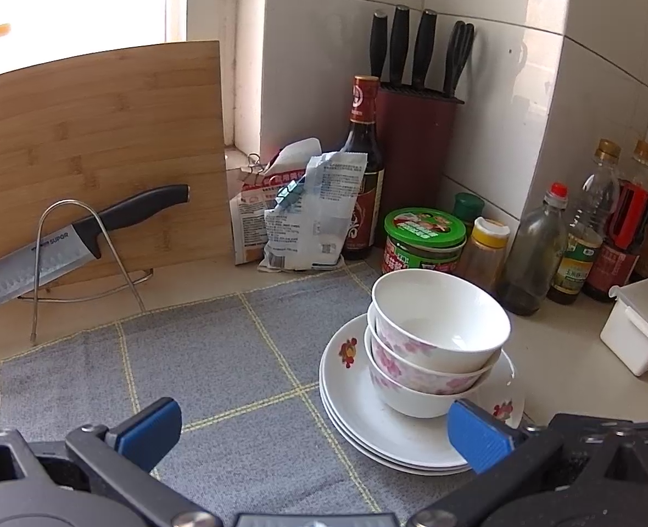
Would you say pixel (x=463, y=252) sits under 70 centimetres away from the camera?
Yes.
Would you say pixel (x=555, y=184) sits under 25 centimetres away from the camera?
No.
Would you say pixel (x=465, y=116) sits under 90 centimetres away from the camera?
Yes.
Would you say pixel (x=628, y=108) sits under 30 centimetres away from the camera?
No.
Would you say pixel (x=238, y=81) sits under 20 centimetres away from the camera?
No.
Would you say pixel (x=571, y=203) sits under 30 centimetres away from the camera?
No.
